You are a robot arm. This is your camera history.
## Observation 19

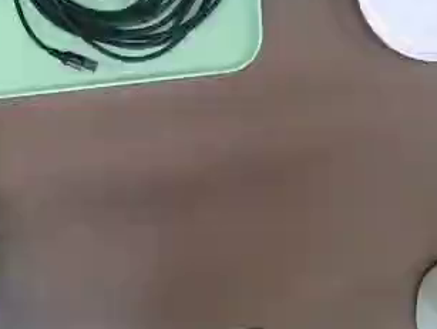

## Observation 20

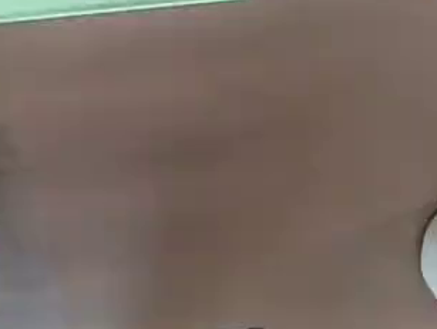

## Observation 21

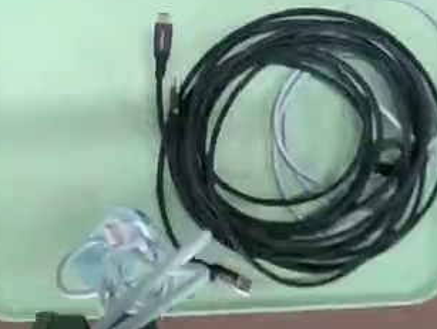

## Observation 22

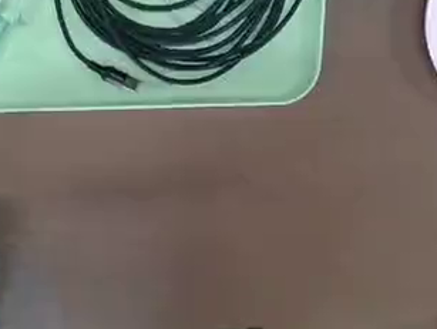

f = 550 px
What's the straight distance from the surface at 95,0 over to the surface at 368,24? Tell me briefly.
About 0.242 metres, straight-line.
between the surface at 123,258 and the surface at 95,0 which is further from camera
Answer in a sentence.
The surface at 123,258 lies farther out.
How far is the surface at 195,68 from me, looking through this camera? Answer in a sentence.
I'd say 0.485 metres.
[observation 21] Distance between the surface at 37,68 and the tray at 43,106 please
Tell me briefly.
~0.027 metres
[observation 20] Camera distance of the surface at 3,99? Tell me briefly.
About 0.518 metres from the camera.
